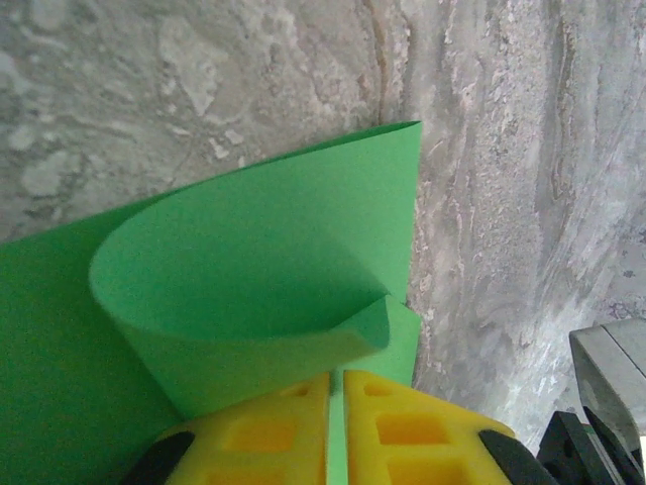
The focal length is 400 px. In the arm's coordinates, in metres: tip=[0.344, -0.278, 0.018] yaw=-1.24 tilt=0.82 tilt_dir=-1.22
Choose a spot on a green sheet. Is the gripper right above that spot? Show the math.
Green sheet: pixel (243, 282)
Where the gripper would land: (323, 385)
Offset right in the image ≈ -0.019 m
Offset up in the image ≈ 0.037 m
Image right, in the arm's axes = (cos(yaw), sin(yaw)) = (cos(-1.24), sin(-1.24)) = (0.325, -0.946)
Image up, in the arm's axes = (-sin(yaw), cos(yaw)) = (0.946, 0.325)
Move = offset right × image right + offset up × image up = -0.019 × (0.325, -0.946) + 0.037 × (0.946, 0.325) = (0.029, 0.030) m
Goal = tip + move = (0.344, -0.278) + (0.029, 0.030) = (0.373, -0.248) m
Length of the move = √(0.029² + 0.030²) = 0.042 m
Lined up (within 0.02 m)? 0.042 ≥ 0.02, so no
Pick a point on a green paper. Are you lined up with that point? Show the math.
Green paper: pixel (394, 363)
Where the gripper would land: (323, 385)
Offset right in the image ≈ 0.026 m
Offset up in the image ≈ -0.008 m, ignoring height (the point only appears above the landing spot because of the viewpoint)
Image right, in the arm's axes = (cos(yaw), sin(yaw)) = (cos(-1.24), sin(-1.24)) = (0.325, -0.946)
Image up, in the arm's axes = (-sin(yaw), cos(yaw)) = (0.946, 0.325)
Move = offset right × image right + offset up × image up = 0.026 × (0.325, -0.946) + (-0.008) × (0.946, 0.325) = (0.001, -0.027) m
Goal = tip + move = (0.344, -0.278) + (0.001, -0.027) = (0.345, -0.305) m
Length of the move = √(0.001² + (-0.027)²) = 0.027 m
Lined up (within 0.02 m)? 0.027 ≥ 0.02, so no
